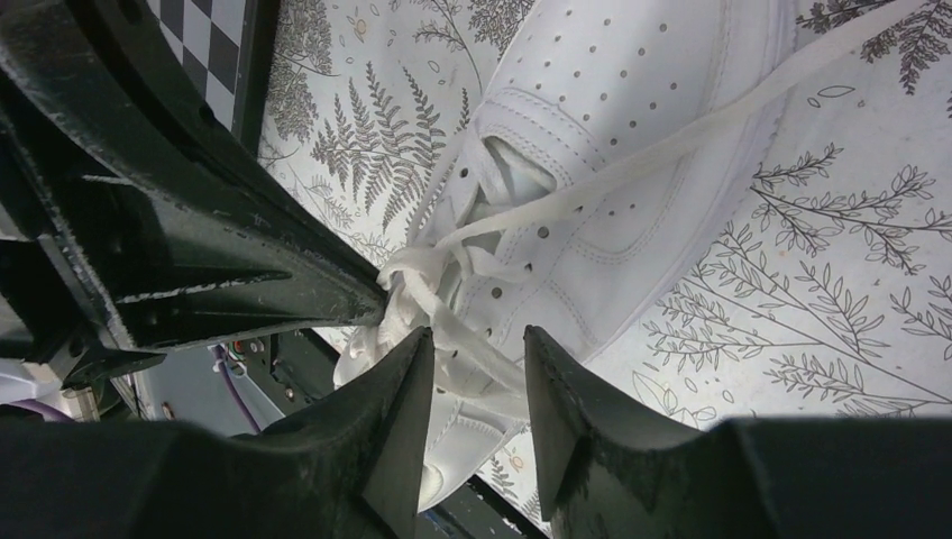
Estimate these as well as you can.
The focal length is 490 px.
Prompt: How far is the all-white low-top sneaker at column 610, row 148 from me, looking through this camera?
a) 30 centimeters
b) 63 centimeters
c) 14 centimeters
d) 130 centimeters
Response: c

Prompt: which way to nudge the arm for the all-white low-top sneaker at column 610, row 148, left or right
a) right
b) left
Response: a

